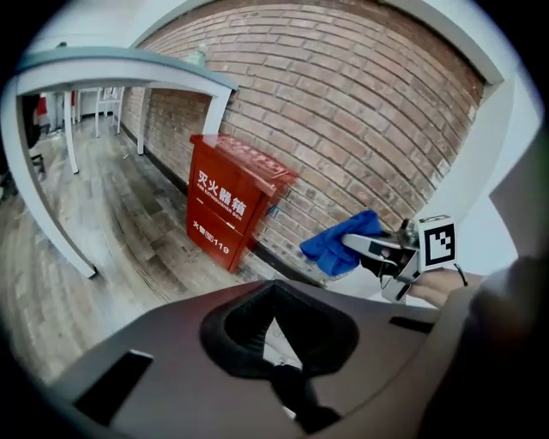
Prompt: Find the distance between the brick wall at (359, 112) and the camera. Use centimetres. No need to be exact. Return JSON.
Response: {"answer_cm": 32}

